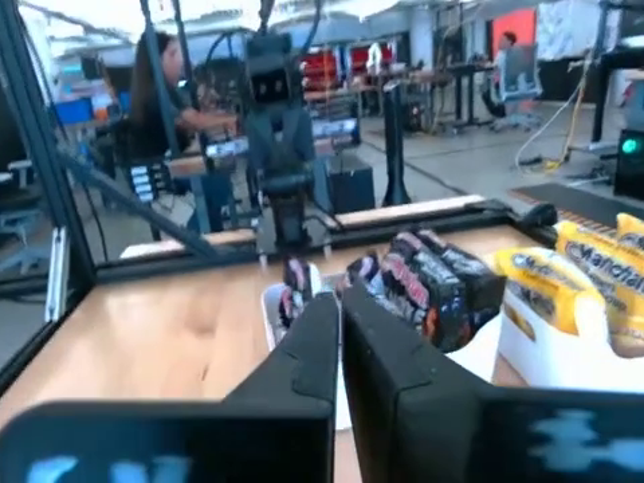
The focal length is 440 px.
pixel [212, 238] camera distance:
86 cm
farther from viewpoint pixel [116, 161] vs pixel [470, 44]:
pixel [470, 44]
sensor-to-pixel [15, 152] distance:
331 cm
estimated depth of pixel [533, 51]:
463 cm
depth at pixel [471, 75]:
478 cm
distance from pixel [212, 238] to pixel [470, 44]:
468 cm
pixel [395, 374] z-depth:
7 cm
